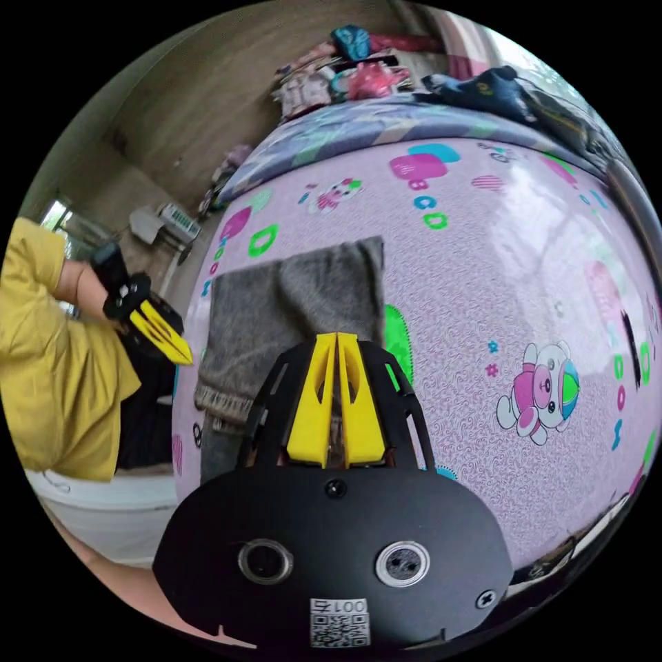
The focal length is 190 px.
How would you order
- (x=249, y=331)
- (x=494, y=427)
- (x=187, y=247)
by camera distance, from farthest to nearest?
(x=187, y=247) > (x=249, y=331) > (x=494, y=427)

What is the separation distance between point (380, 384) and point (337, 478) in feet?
0.149

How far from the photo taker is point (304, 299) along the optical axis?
0.868ft

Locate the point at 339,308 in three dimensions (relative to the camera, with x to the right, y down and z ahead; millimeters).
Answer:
(8, -39, 248)

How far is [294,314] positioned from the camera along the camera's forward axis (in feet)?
0.886

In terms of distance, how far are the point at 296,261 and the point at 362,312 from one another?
14.7 cm

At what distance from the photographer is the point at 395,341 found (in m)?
0.232

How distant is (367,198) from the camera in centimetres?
32.6

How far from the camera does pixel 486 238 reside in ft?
0.710

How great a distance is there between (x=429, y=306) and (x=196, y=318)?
19.57 inches

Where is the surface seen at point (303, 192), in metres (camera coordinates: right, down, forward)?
(-0.076, -0.375, 0.415)

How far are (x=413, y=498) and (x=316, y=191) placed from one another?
543 mm

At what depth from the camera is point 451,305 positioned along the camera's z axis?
21.6cm

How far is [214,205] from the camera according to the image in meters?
2.299

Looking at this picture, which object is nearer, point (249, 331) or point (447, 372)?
point (447, 372)

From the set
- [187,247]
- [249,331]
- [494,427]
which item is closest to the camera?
[494,427]

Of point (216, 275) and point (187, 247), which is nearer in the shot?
point (216, 275)

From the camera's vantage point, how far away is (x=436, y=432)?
0.184 metres

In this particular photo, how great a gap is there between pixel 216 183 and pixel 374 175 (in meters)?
3.218

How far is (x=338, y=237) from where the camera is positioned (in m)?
0.318

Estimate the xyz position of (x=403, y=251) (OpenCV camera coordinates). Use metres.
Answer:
(0.106, -0.131, 0.263)

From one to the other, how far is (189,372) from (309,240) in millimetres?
388
